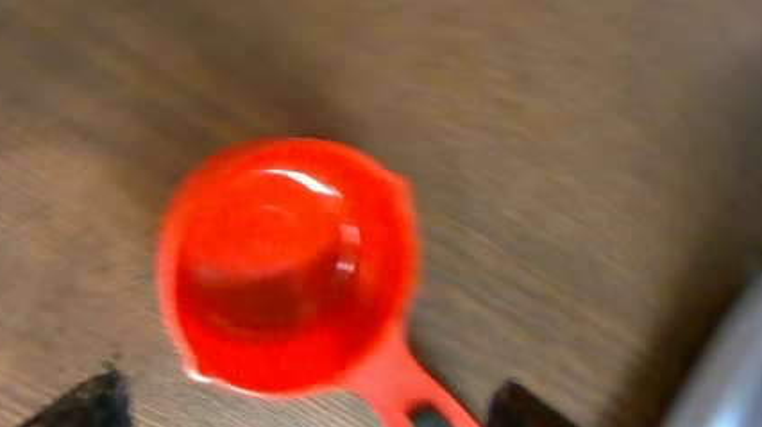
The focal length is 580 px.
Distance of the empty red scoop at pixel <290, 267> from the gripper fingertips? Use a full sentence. The gap between the jaw tips and the empty red scoop at pixel <290, 267> is about 0.059 m.
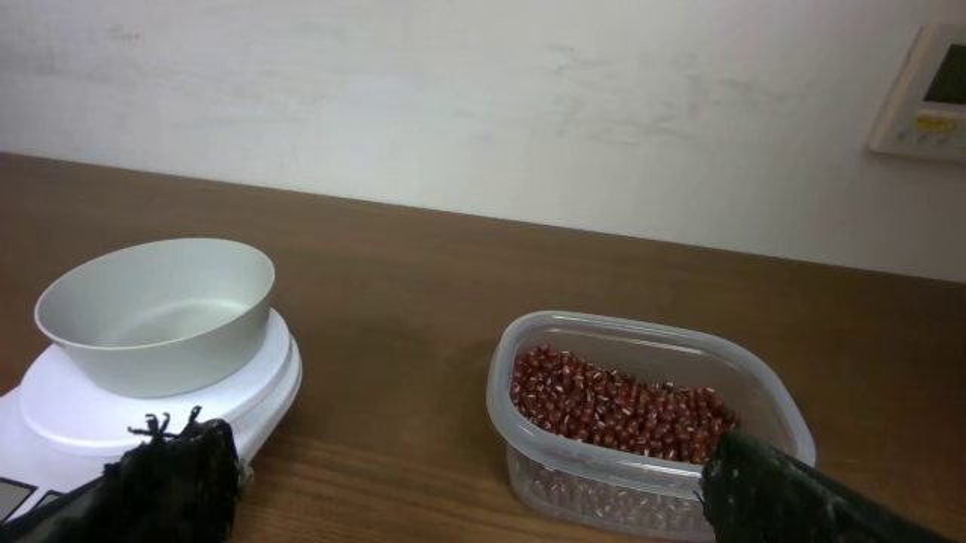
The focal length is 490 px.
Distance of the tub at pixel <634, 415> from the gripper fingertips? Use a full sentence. The gap between the jaw tips and the tub at pixel <634, 415> is about 0.210 m.
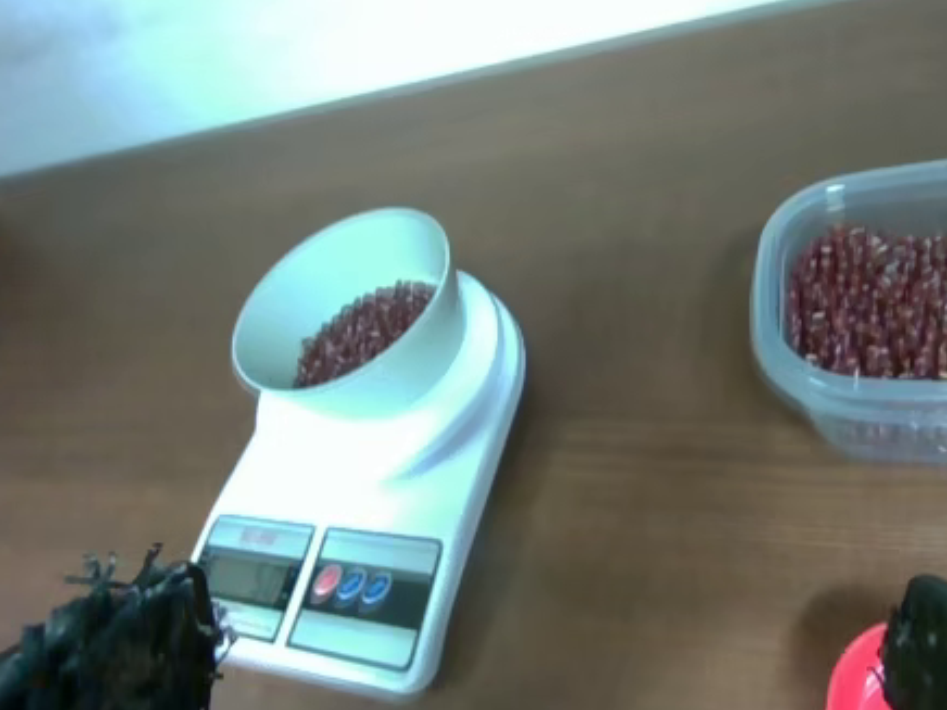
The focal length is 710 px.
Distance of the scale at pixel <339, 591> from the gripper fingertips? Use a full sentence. The gap between the jaw tips and the scale at pixel <339, 591> is about 0.259 m.
